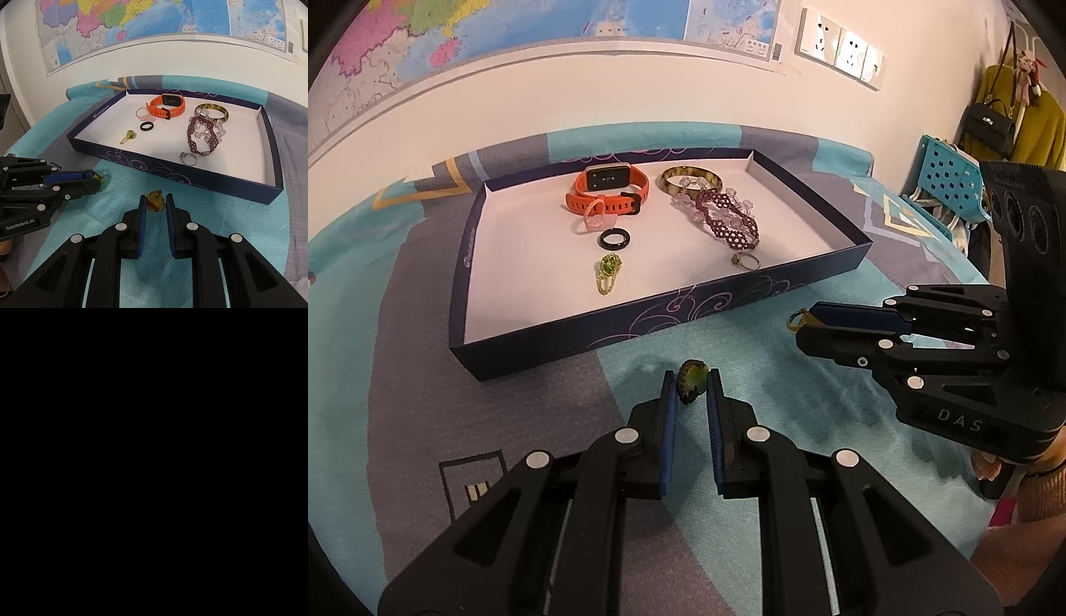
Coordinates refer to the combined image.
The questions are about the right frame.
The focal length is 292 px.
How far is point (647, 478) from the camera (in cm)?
6.6
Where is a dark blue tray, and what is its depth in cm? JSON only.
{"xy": [640, 308], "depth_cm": 13.5}
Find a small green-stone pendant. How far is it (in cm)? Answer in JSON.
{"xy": [693, 377], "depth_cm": 13.0}
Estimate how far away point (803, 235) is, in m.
0.248
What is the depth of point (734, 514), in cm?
10.0
